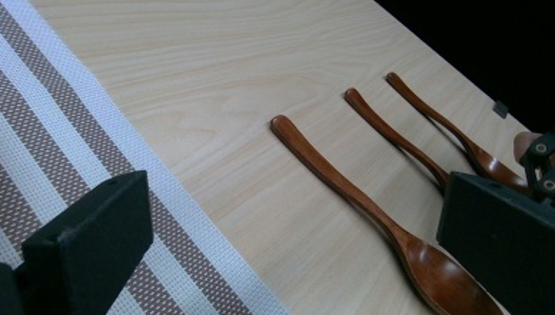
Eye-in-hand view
Question: camera-to-pixel (301, 27) minus camera-to-pixel (80, 103)?
Answer: 17.8 cm.

Question: Distance of pixel (281, 179) from the lens?
Answer: 19.5 cm.

Question: So which is further, pixel (537, 151) or pixel (362, 92)?
Answer: Pixel (362, 92).

Question: distance pixel (281, 179) and pixel (359, 254)
Answer: 6.5 cm.

Question: Let me know whether pixel (359, 254) is farther from the camera than 40 cm. (yes/no)
Answer: No.

Question: What is the distance between the camera and pixel (319, 178)?
Answer: 21.1 cm.

